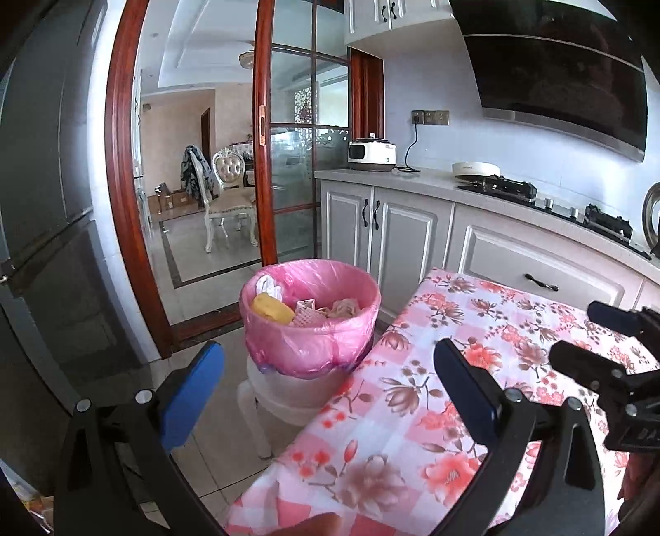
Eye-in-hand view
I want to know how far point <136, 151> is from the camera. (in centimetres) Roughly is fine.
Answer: 186 centimetres
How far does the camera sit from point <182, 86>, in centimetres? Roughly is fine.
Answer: 307 centimetres
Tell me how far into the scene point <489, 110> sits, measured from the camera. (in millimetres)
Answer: 856 millimetres
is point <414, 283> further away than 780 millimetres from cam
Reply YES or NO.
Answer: YES
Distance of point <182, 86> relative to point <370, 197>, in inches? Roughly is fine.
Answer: 180 inches
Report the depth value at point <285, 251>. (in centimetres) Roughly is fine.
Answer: 155 centimetres
